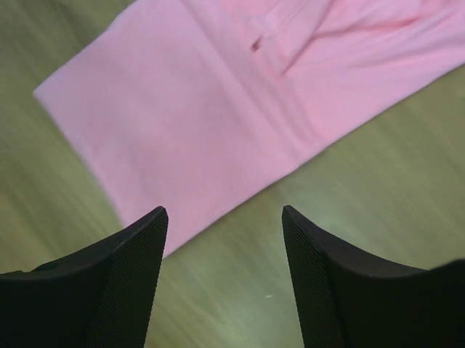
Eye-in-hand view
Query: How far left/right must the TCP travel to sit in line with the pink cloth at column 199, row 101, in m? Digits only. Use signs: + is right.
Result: -0.028
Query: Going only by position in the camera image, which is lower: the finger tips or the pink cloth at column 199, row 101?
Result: the finger tips
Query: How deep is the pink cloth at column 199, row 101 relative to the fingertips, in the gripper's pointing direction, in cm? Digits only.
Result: 15.9
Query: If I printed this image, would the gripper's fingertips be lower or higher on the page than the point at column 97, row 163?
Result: lower
